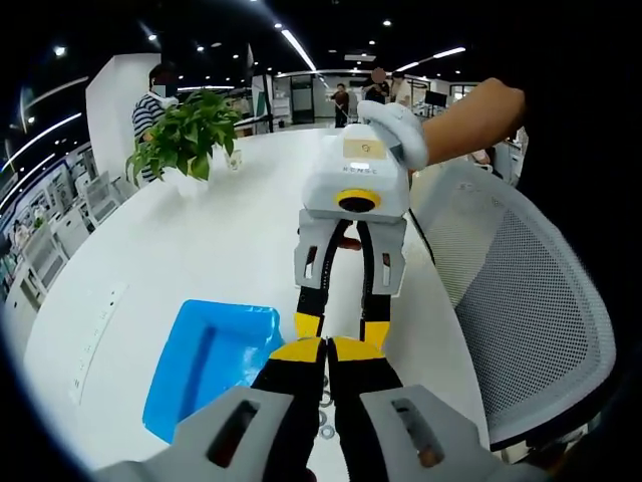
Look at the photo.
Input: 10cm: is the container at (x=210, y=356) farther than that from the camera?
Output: Yes.
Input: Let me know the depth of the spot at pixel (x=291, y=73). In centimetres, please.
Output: 459.7
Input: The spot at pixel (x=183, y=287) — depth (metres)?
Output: 0.289
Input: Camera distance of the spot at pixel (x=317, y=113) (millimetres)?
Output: 5317
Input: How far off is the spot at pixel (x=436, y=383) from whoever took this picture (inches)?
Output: 6.6
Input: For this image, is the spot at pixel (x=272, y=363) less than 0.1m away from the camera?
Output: Yes.
